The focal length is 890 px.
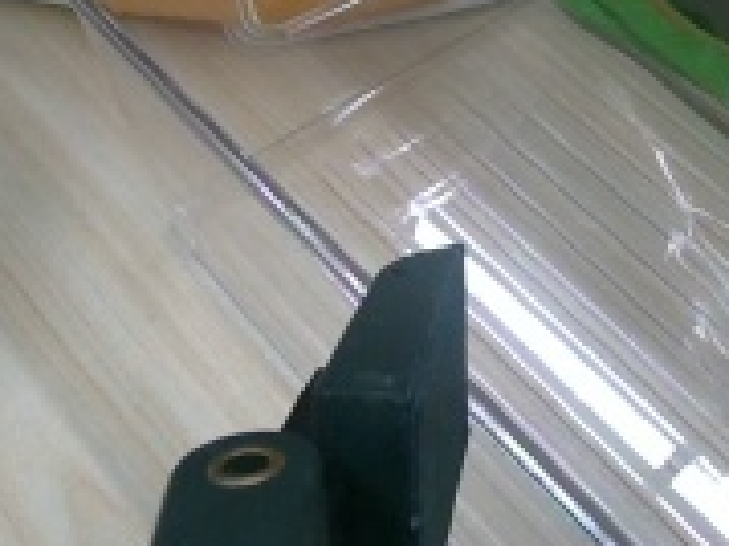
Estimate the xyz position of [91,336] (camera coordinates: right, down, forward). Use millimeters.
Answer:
(-58, 14, 213)

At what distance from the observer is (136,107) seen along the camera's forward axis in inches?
9.79

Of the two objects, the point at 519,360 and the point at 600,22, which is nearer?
the point at 519,360

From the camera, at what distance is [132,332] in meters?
0.212

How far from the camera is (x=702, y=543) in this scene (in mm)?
175

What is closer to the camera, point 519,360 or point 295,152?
point 519,360

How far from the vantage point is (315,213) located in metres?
0.227

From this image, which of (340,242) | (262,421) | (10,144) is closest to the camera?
(262,421)

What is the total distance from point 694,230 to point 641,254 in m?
0.017

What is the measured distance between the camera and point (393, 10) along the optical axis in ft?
0.827

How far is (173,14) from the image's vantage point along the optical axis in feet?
0.823

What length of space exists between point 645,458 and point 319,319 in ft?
0.263

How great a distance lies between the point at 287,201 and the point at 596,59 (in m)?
0.099

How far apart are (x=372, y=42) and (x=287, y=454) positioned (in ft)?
0.670

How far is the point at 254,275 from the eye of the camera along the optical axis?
0.219 metres

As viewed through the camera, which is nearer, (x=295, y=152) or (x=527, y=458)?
(x=527, y=458)

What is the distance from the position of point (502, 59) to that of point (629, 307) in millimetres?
87

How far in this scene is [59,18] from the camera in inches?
10.55

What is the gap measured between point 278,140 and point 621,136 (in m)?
0.091

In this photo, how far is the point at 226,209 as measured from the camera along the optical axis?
22.9 cm

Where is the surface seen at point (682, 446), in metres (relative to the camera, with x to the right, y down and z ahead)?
(0.070, 0.038, 0.186)

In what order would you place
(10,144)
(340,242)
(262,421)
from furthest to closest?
(10,144), (340,242), (262,421)

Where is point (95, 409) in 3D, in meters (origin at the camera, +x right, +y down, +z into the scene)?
(-0.055, 0.029, 0.203)
